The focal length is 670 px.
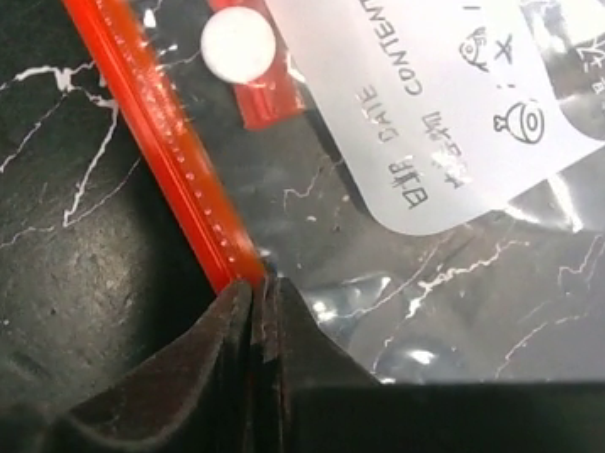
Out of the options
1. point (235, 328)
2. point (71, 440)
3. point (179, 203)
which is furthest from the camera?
point (179, 203)

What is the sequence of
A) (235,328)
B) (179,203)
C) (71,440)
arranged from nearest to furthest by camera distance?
(71,440) → (235,328) → (179,203)

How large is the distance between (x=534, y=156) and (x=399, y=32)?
0.04 meters

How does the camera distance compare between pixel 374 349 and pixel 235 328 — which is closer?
pixel 235 328

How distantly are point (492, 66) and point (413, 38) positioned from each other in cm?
2.0

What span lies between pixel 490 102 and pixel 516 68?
0.01m

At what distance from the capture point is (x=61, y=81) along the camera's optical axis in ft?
0.47

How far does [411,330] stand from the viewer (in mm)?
162

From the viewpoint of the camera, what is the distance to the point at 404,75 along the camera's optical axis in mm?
147

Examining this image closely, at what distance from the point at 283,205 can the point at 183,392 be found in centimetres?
7.5

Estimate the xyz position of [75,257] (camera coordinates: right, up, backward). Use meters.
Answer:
(-0.052, -0.007, -0.150)

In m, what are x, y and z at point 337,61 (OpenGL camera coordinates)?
(0.008, 0.036, -0.145)

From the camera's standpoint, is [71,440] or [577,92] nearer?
[71,440]

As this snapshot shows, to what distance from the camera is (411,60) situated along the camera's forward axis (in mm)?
147

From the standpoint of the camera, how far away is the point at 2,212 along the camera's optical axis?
14.6cm

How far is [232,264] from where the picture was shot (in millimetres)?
149

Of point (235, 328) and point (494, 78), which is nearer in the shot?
point (235, 328)

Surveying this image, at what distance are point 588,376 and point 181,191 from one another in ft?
0.37

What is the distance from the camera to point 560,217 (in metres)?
0.16

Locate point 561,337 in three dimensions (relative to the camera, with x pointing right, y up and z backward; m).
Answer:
(0.065, -0.028, -0.167)

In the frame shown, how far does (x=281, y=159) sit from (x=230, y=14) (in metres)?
0.03

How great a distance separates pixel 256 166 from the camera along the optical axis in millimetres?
150

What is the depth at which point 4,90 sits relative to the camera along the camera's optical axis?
143 mm
